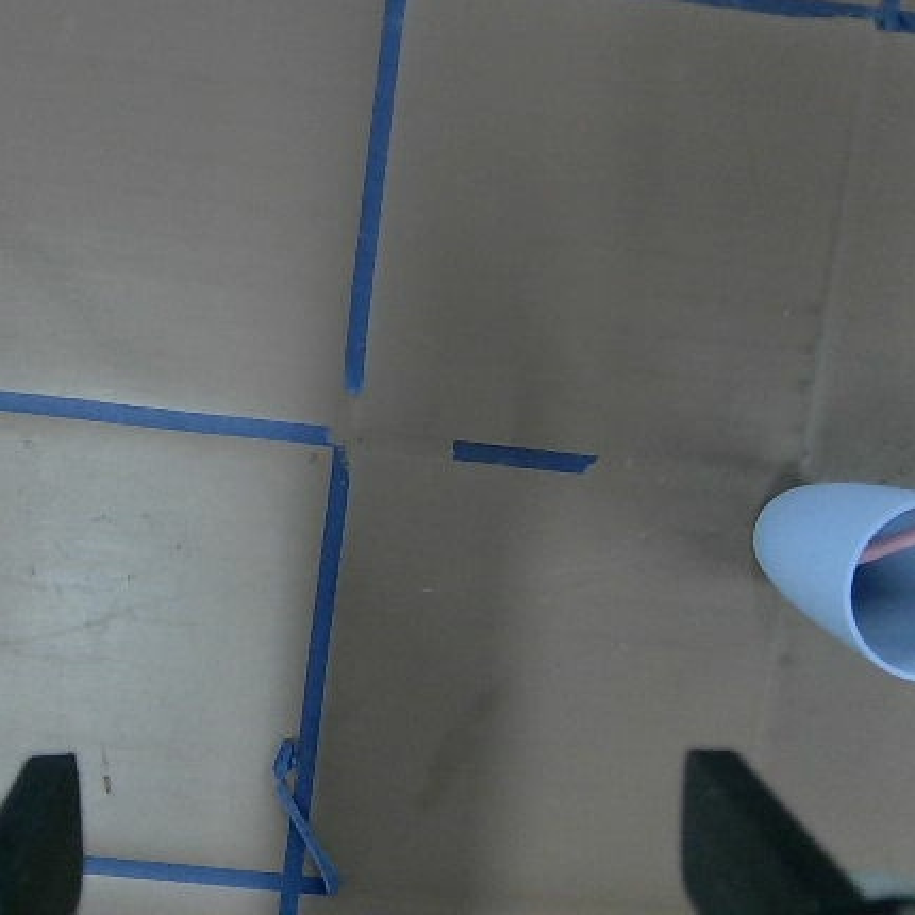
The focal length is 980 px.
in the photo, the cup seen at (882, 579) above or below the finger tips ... Above.
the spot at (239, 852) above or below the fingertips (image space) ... Below.
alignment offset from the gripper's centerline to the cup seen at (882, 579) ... Right: 27.0 cm, down: 6.2 cm.
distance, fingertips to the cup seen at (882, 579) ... 42.3 cm.
